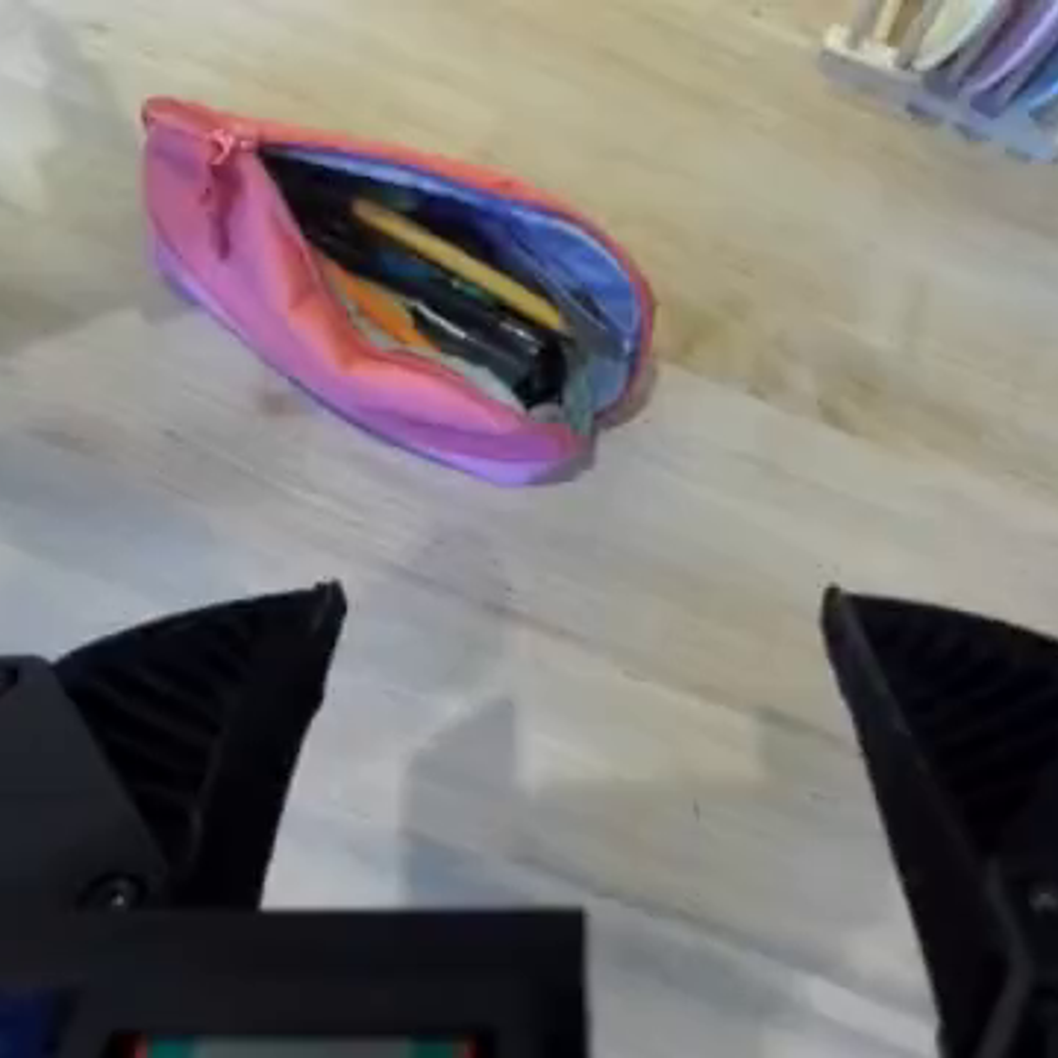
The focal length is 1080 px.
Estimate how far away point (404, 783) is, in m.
0.440
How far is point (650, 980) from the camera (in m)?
0.430
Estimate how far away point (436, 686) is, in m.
0.450
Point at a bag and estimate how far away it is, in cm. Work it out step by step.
Position in the image: (445, 304)
Edge pixels: (146, 196), (647, 384)
Size in pixels = sqrt((647 - 146)^2 + (384 - 196)^2) = 535 px
Real size: about 21.8 cm
Distance from the camera = focal length * real size / size in pixels = 1080 * 21.8 / 535 = 44.0 cm
